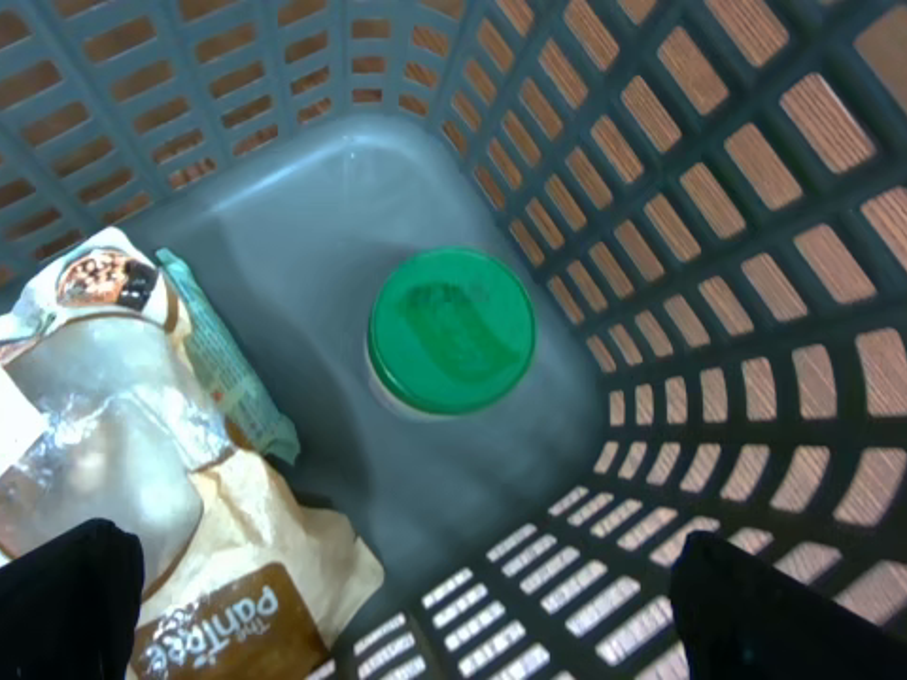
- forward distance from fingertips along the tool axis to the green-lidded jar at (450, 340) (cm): 14.6
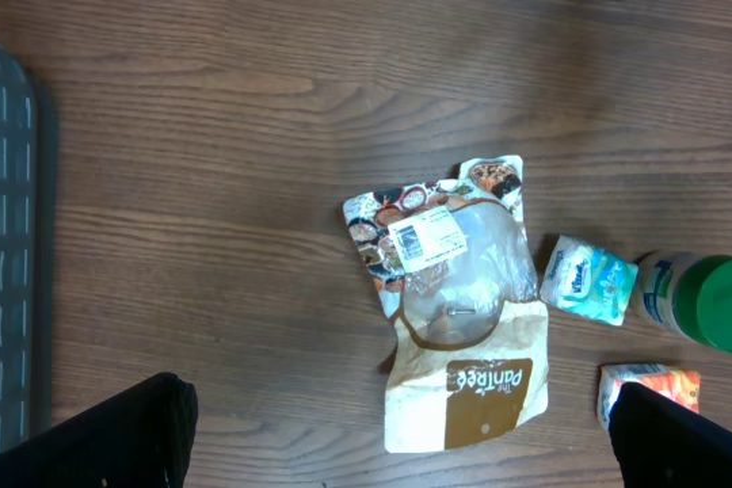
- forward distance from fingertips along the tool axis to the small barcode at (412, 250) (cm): 21.1
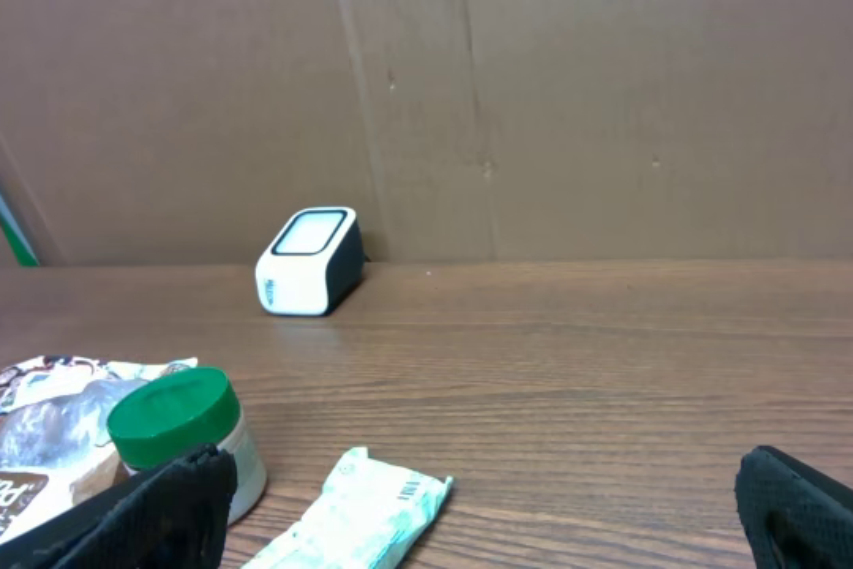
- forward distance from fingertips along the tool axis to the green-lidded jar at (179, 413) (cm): 16.3
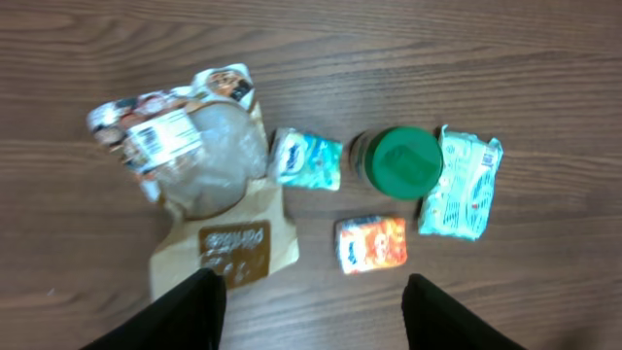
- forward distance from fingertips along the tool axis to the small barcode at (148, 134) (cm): 19.5
